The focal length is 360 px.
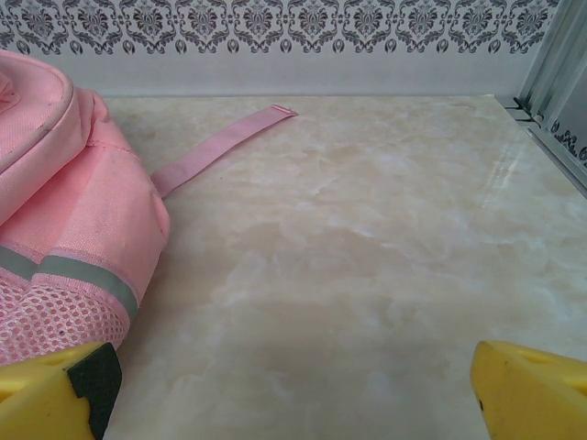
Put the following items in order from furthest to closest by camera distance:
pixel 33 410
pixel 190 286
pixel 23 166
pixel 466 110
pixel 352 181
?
pixel 466 110
pixel 352 181
pixel 190 286
pixel 23 166
pixel 33 410

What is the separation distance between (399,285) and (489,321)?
53mm

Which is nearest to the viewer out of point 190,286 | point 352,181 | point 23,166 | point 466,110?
point 23,166

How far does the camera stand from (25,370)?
0.075 m

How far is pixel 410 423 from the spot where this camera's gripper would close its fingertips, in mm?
107

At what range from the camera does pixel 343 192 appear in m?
0.286

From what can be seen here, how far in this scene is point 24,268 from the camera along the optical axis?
0.519ft

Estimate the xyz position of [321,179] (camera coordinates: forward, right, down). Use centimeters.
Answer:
(29.9, 2.3, -3.7)

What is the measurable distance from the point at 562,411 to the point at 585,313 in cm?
18.8

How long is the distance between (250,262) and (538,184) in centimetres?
24.4

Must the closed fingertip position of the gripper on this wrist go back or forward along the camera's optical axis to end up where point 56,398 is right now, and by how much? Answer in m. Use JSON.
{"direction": "back", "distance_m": 0.022}

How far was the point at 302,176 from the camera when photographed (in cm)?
30.1

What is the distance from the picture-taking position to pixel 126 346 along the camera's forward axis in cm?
19.3

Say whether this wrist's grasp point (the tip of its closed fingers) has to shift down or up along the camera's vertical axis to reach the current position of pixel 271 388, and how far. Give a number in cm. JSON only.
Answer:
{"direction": "down", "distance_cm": 4.6}

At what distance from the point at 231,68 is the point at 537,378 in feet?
1.400

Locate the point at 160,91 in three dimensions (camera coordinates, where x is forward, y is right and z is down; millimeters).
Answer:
(431, -159, -159)

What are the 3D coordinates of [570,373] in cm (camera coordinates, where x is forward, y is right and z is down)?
(7.1, 5.5, 3.0)

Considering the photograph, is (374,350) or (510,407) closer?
(510,407)

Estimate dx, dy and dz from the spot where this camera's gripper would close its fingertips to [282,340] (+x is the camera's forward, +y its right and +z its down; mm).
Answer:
(102, -6, 28)

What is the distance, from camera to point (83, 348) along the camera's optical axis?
0.085 meters

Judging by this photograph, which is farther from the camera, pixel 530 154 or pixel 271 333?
pixel 530 154

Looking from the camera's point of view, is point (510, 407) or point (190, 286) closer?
point (510, 407)

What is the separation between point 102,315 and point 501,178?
1.001ft

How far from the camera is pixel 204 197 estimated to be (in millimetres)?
281

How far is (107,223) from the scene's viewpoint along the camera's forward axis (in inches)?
6.84

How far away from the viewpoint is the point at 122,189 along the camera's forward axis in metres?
0.191

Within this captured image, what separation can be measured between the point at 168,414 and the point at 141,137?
0.866 ft
